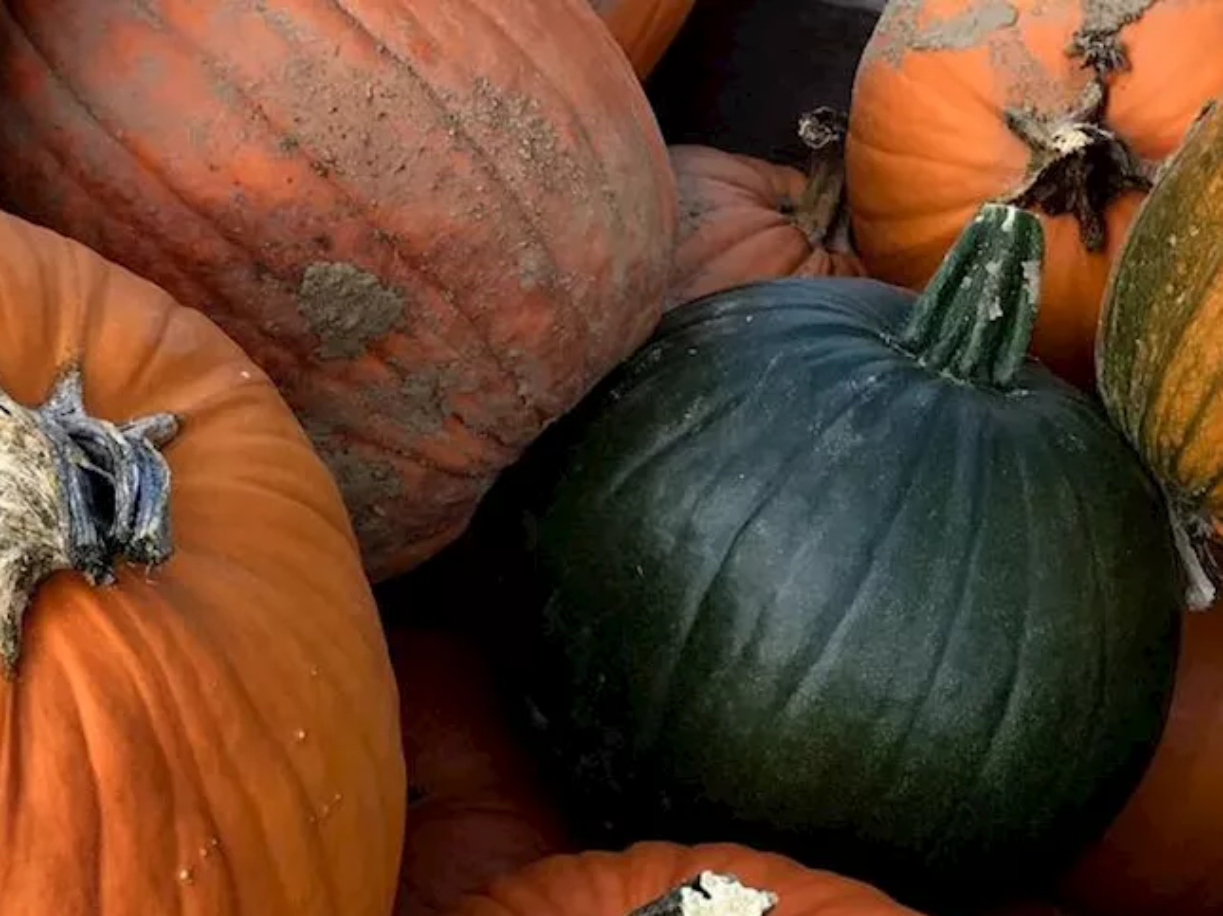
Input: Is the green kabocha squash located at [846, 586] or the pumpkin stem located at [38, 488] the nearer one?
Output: The pumpkin stem.
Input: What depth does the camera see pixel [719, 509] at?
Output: Roughly 94.0 cm.
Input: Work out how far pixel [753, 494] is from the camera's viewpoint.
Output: Roughly 93.6 cm.
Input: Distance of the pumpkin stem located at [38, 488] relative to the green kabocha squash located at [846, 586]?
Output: Roughly 36.1 cm.
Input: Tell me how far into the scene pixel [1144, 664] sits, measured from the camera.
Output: Roughly 93.6 cm.
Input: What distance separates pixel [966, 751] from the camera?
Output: Roughly 92.6 cm.
